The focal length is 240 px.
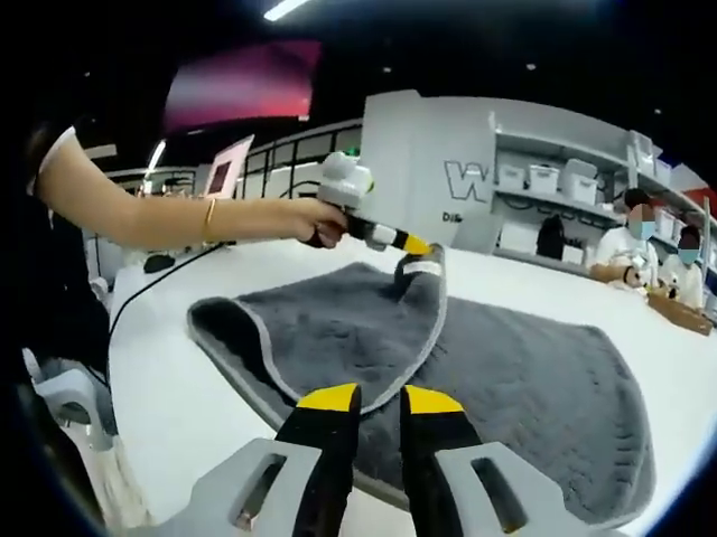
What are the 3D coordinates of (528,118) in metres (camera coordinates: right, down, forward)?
(1.836, -1.893, 1.839)

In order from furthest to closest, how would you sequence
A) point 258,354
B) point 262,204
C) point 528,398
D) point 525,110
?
point 525,110 → point 262,204 → point 258,354 → point 528,398

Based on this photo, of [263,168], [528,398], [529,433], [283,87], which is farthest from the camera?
[263,168]

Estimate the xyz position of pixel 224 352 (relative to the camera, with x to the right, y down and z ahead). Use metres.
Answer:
(-0.134, 0.068, 0.181)

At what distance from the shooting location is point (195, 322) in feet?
0.677

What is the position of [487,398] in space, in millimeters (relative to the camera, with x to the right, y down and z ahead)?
(91, 93, 153)

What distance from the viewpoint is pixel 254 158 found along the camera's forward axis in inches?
189.64

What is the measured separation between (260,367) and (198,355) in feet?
0.243

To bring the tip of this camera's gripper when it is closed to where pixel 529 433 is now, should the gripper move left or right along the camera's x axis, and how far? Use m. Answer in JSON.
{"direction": "right", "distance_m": 0.098}

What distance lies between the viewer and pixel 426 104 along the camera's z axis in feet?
7.906

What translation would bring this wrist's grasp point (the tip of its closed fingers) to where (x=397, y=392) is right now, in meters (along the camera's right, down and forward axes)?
(0.007, 0.024, 0.026)

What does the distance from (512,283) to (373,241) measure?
42.2cm

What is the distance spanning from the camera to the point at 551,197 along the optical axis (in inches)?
58.69

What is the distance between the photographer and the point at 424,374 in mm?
186

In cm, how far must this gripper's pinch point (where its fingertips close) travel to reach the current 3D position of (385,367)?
4.9

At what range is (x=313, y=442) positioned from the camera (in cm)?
6.3

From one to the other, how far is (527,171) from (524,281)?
182.9cm

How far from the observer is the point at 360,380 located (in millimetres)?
163

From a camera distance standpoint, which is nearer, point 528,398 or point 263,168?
point 528,398

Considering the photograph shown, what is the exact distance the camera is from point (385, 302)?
12.34 inches

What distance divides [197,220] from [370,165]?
9.576 feet

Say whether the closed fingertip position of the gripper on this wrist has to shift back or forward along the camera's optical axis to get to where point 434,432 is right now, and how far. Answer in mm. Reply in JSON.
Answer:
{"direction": "back", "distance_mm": 58}

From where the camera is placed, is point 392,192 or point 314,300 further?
point 392,192

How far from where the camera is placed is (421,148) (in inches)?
102.33

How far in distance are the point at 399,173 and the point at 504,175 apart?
1.260 metres

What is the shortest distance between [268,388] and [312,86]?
2.656 ft
